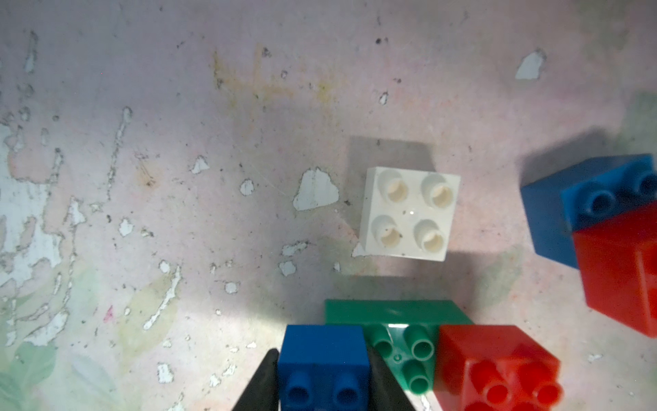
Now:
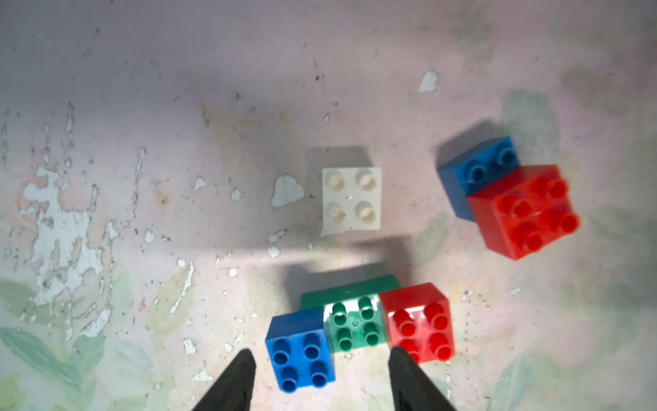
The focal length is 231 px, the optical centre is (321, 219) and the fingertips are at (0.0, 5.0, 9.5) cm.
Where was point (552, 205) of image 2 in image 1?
out of view
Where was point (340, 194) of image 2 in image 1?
[397, 206]
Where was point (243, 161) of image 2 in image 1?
[262, 142]
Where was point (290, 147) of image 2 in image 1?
[327, 132]
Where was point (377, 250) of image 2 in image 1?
[424, 284]
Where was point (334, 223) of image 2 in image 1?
[383, 245]
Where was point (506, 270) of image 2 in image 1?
[587, 330]
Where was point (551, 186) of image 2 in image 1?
out of view
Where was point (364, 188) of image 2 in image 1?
[434, 203]
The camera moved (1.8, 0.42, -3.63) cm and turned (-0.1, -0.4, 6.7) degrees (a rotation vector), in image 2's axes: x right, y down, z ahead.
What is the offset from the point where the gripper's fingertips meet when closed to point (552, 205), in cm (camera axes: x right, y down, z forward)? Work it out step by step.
Match in image 1: out of view, so can't triangulate
Estimated depth ≈ 10.6 cm
Right of the camera = (x - centre x) · depth / focal length = (552 - 321) · 10.6 / 231 = 10.6 cm
Down from the camera = (y - centre y) · depth / focal length = (205 - 219) · 10.6 / 231 = -0.6 cm
Offset = (right, down, depth) - fingertips = (10.6, -0.6, 10.6) - (0.0, 5.0, 9.5) = (10.6, -5.6, 1.1) cm
Between the fingers? no
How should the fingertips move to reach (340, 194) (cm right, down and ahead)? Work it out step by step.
Match in image 1: (397, 206)
Lens distortion: small
Without the rotation = (397, 206) rotated by (0.1, 0.4, -6.7) degrees = (397, 197)
Parallax in x = 397 - 340 = 57 px
Pixels from centre = 397 - 321 = 76 px
Depth = (focal length · move right - pixels from centre · move ahead) / parallax = (231 · 1.8 - 76 · (-3.63)) / 57 = (415.8 - (-275.88)) / 57 = 691.68 / 57 = 12.1 cm
Right of the camera = (x - centre x) · depth / focal length = (340 - 321) · 12.1 / 231 = 1.0 cm
Down from the camera = (y - centre y) · depth / focal length = (194 - 219) · 12.1 / 231 = -1.3 cm
Offset = (right, down, depth) - fingertips = (1.0, -1.3, 12.1) - (0.0, 5.0, 9.5) = (1.0, -6.3, 2.6) cm
Between the fingers? no
